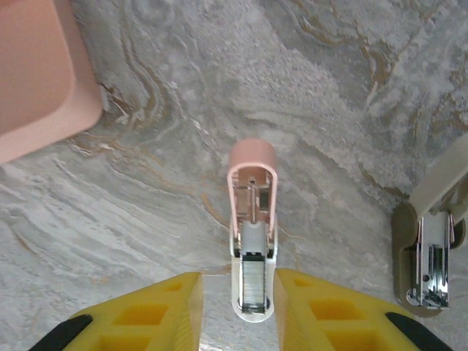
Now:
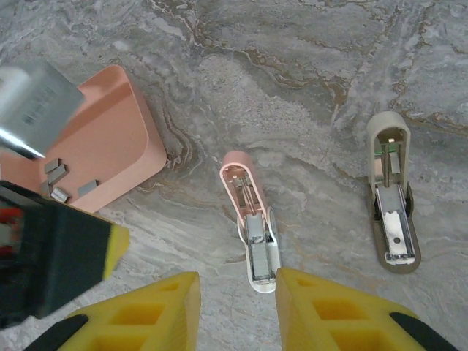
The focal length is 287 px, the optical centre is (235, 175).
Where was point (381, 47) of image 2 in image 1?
[446, 14]
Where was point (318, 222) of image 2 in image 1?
[329, 237]
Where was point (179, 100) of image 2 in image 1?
[148, 20]
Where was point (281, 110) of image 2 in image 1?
[301, 72]
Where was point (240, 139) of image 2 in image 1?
[237, 102]
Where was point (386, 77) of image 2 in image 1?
[444, 59]
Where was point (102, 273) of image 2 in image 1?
moved
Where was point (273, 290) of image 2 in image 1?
[262, 319]
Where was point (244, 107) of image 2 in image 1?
[248, 56]
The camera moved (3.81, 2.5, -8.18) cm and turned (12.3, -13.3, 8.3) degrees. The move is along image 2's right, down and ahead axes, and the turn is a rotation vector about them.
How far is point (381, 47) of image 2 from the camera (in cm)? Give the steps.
In image 1: (446, 14)
Lens distortion: small
Without the rotation = (446, 14) rotated by (-12.3, 13.3, -8.3) degrees = (511, 28)
Disparity in x = 511 - 381 = 130 px
Pixels from centre = 511 - 235 = 276 px
Depth = (focal length · move right - pixels from centre · move ahead) / disparity = (287 · 3.81 - 276 · (-8.18)) / 130 = (1093.47 - (-2257.68)) / 130 = 3351.15 / 130 = 25.8 cm
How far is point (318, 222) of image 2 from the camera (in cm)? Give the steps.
In image 1: (329, 237)
Lens distortion: small
Without the rotation = (329, 237) rotated by (-12.3, 13.3, -8.3) degrees = (436, 295)
Disparity in x = 436 - 318 = 118 px
Pixels from centre = 436 - 235 = 201 px
Depth = (focal length · move right - pixels from centre · move ahead) / disparity = (287 · 3.81 - 201 · (-8.18)) / 118 = (1093.47 - (-1644.18)) / 118 = 2737.65 / 118 = 23.2 cm
